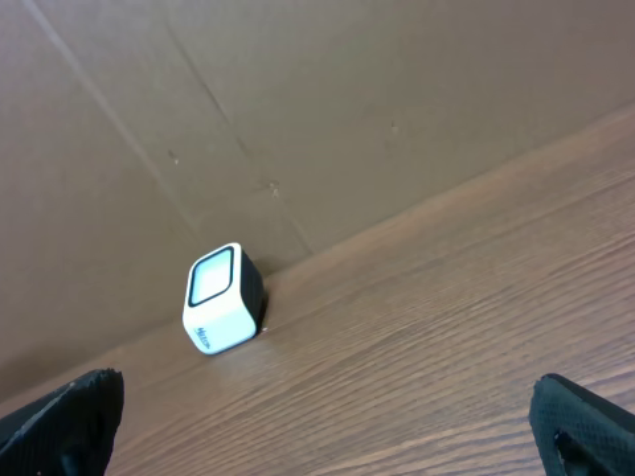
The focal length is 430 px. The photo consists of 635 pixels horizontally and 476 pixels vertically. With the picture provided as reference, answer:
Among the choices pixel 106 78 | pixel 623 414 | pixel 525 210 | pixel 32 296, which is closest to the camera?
pixel 623 414

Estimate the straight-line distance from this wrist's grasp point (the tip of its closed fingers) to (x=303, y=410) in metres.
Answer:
0.315

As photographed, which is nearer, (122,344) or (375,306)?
(375,306)

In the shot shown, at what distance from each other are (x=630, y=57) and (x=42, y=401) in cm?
65.7

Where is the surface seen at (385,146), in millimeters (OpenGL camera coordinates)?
(93, 125, -583)

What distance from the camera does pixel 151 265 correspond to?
709mm

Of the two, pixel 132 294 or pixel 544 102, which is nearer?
pixel 544 102

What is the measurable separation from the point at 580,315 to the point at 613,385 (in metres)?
0.066

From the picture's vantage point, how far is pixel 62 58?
0.572 meters

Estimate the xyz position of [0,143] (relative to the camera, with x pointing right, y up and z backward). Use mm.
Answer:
(-466, 139, -636)

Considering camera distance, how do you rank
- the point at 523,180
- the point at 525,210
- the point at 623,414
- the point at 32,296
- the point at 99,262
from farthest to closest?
the point at 32,296
the point at 99,262
the point at 523,180
the point at 525,210
the point at 623,414

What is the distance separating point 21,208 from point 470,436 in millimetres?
721

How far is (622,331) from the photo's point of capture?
28.2cm

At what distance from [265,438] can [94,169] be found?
47.6 cm

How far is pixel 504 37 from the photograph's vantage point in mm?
511

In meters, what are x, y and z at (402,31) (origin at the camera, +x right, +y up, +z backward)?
(0.105, 0.253, -0.519)

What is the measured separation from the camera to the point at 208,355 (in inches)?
22.43

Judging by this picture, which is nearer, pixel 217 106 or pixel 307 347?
pixel 307 347

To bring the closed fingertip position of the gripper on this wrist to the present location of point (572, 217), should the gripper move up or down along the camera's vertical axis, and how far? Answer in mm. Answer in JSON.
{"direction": "up", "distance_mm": 54}

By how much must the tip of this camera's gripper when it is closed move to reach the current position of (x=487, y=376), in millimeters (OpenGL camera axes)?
(122, -67, -215)

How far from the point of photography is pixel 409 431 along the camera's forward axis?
0.307 m

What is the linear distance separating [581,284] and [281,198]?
409 mm

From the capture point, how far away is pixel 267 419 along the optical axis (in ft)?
1.307

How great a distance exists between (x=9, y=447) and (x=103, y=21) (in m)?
0.612

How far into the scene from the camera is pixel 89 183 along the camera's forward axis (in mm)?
653

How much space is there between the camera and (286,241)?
663mm

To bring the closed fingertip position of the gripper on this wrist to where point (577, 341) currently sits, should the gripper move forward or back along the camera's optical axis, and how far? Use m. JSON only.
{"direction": "forward", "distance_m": 0.199}
